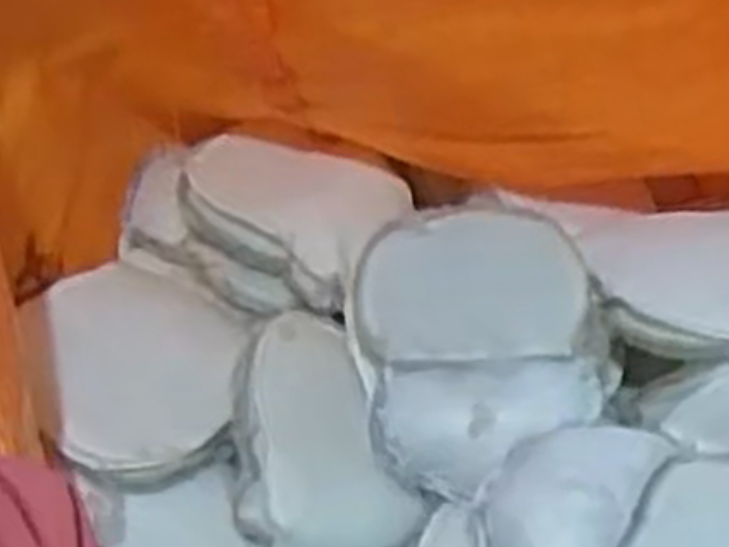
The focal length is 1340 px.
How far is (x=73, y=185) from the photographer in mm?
1033

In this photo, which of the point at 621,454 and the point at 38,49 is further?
the point at 38,49

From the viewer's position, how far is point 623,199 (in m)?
0.942

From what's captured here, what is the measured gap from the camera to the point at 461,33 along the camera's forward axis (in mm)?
815

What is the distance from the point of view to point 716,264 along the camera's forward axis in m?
0.850

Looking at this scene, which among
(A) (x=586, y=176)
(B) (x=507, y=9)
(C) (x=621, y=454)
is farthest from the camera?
(A) (x=586, y=176)

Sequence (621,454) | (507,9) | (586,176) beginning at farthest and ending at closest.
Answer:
(586,176) → (507,9) → (621,454)

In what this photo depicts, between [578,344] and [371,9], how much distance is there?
0.761 feet

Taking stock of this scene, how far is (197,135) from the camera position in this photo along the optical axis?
3.282 ft

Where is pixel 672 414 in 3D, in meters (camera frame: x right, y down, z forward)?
(0.180, 0.083, 0.789)

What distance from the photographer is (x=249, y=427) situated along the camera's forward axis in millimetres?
795

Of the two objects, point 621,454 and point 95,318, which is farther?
point 95,318

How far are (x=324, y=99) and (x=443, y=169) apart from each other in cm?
10.9

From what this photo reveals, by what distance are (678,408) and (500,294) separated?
0.123 meters

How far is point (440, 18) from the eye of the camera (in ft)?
2.636

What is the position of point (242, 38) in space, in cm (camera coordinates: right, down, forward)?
(-7.6, -14.3, 83.2)

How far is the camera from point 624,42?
0.835 meters

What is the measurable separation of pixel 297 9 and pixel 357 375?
0.728ft

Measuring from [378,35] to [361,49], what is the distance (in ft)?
0.052

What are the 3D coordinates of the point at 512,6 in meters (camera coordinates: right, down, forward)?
(0.085, -0.154, 0.800)

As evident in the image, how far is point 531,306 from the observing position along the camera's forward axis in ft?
2.644

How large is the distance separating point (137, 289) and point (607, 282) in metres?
0.295

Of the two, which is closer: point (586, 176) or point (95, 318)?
point (95, 318)
